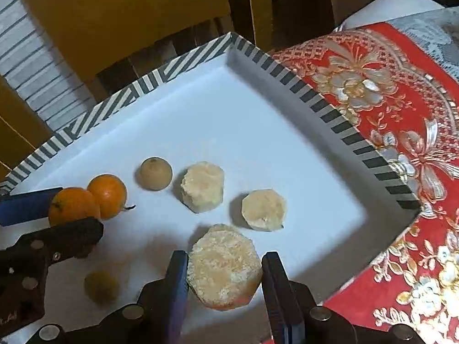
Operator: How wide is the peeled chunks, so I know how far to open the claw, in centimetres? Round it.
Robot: About 3 cm.
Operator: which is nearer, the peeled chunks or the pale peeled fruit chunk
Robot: The pale peeled fruit chunk.
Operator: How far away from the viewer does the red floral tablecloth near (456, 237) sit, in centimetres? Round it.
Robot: About 16 cm.
